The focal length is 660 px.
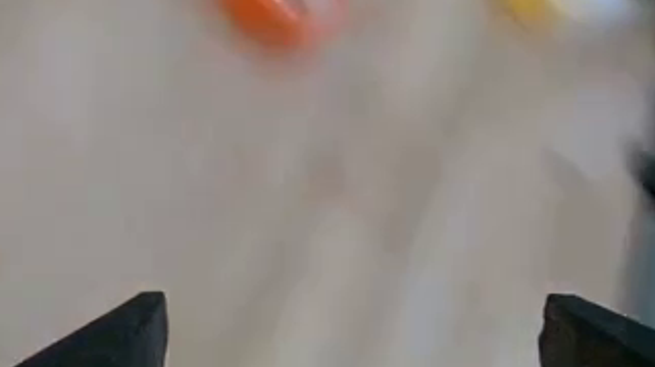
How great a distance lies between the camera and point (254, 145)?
30.5 centimetres

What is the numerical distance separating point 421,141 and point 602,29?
237mm

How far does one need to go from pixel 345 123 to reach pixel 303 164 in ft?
0.12

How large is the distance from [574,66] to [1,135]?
38.4 centimetres

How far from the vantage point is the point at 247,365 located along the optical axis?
0.883 feet

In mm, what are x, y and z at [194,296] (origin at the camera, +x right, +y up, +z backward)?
(-54, -46, -266)

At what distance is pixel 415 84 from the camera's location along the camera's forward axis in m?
0.38

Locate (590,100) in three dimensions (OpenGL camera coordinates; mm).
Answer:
(184, 58, -475)

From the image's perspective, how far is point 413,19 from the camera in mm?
395

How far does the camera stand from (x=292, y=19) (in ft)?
1.03

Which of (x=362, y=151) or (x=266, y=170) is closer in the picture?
(x=266, y=170)

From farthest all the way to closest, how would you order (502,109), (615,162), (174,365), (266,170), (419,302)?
(615,162), (502,109), (419,302), (266,170), (174,365)

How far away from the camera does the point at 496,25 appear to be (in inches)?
17.31

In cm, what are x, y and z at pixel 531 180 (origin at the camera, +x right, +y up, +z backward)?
(12.4, 0.2, -41.1)

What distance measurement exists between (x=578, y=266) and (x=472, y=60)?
0.466 feet

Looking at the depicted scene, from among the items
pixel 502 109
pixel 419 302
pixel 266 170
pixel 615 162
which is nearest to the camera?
pixel 266 170

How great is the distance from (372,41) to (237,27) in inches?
3.32

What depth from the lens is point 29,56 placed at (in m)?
0.26

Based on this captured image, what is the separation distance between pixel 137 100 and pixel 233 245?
7.4 cm

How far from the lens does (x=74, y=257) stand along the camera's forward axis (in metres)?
0.24

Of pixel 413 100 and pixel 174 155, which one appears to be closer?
pixel 174 155

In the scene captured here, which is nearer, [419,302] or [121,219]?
[121,219]

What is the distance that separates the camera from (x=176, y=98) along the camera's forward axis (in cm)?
28.9
